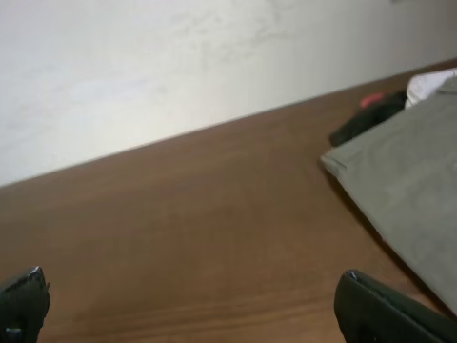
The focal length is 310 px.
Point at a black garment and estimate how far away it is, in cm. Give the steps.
Location: (381, 110)
Edges: (330, 139), (406, 96)
Apparent size = √((406 - 330)² + (139 - 96)²) = 87 px
True size ≈ 13.7 cm
Distance from the camera = focal length · true size / apparent size = 310 · 13.7 / 87 = 48.8 cm
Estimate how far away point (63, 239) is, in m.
0.46
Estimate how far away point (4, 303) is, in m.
0.07
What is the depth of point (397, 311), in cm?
6.8
